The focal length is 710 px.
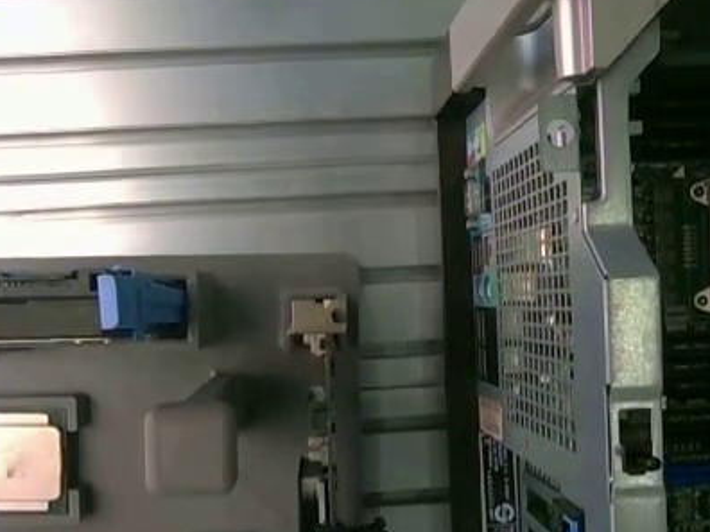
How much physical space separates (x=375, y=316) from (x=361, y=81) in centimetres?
12.4

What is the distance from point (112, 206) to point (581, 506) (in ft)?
0.886

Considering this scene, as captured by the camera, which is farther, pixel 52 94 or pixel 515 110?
pixel 52 94

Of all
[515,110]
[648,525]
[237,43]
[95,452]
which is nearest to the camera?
[648,525]

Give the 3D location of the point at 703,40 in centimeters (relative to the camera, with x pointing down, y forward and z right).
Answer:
(-10.5, 34.8, 16.4)

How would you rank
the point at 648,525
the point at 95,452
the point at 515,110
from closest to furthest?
the point at 648,525 → the point at 515,110 → the point at 95,452

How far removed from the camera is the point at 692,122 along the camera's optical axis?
0.374 metres

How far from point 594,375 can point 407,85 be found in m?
0.214

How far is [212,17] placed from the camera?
0.380 meters

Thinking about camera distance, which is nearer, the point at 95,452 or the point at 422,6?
the point at 95,452

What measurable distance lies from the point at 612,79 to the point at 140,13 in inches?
9.97

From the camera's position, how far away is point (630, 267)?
8.49 inches

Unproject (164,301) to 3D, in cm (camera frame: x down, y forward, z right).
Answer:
(1.5, 28.0, -7.7)

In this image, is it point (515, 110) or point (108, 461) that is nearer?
point (515, 110)

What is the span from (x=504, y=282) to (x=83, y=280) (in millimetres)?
179

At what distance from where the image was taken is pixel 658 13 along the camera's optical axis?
0.747 ft

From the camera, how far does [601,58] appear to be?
0.723ft

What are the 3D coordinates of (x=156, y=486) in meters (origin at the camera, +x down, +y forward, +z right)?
(0.072, 0.221, -0.064)

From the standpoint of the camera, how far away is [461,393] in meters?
0.361

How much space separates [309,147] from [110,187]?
0.351ft

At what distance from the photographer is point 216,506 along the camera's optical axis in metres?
0.358

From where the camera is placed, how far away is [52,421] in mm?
341

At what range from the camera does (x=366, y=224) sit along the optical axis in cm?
37.9
